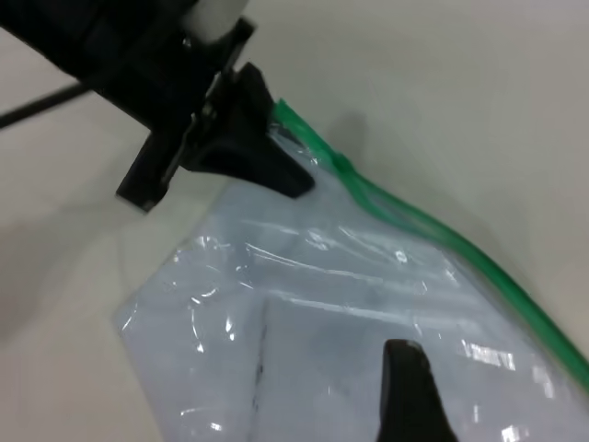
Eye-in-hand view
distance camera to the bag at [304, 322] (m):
0.34
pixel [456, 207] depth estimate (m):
0.34
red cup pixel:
no red cup visible
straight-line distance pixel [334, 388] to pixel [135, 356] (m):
0.14
